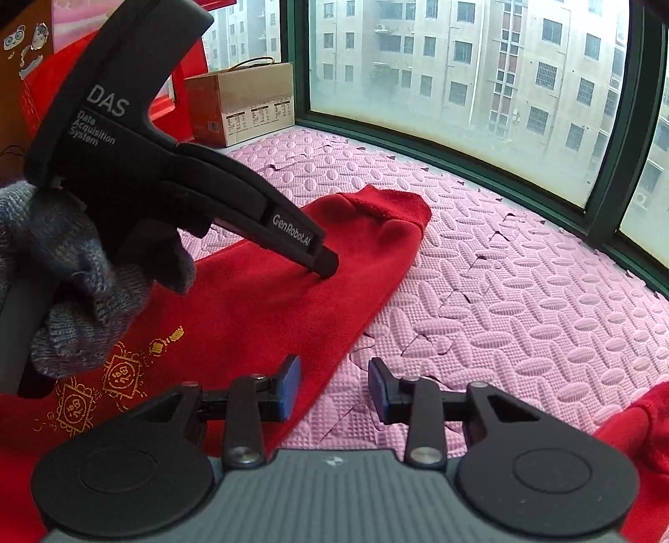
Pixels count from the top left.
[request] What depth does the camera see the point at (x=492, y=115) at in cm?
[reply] 35.8
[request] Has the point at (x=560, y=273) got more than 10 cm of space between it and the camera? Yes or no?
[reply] yes
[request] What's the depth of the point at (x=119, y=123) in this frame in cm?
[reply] 7.2
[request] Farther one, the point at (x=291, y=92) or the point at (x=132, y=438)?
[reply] point at (x=291, y=92)
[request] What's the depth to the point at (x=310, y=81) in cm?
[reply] 55.1
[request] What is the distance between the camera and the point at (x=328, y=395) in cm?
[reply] 16.6
